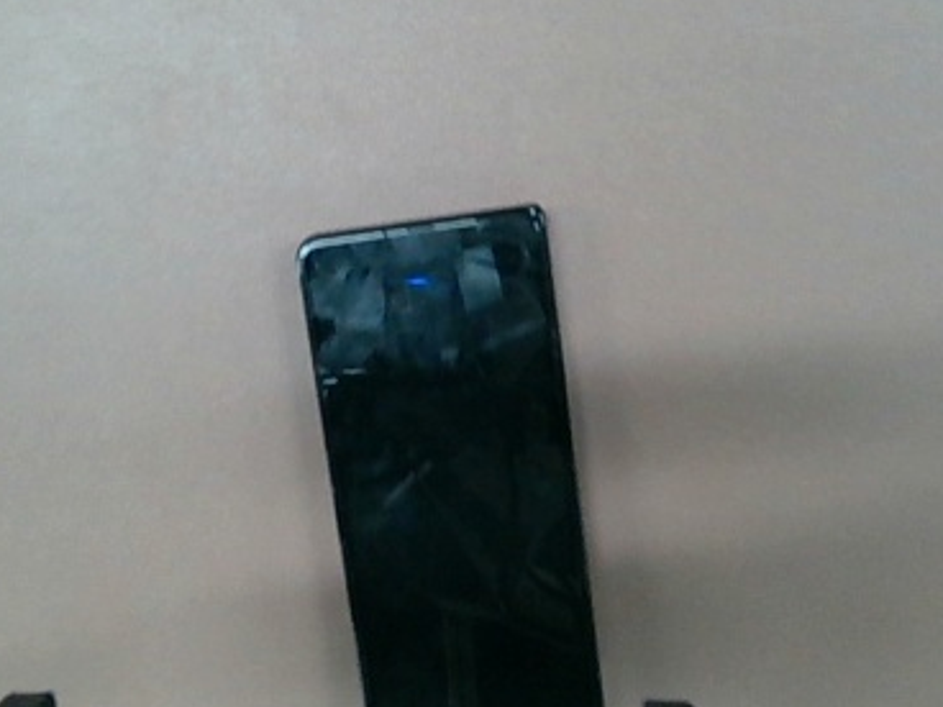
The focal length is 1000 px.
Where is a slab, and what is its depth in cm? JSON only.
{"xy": [449, 475], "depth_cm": 28.5}
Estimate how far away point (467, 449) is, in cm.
28.4
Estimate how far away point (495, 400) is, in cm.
28.2
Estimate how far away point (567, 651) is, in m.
0.292
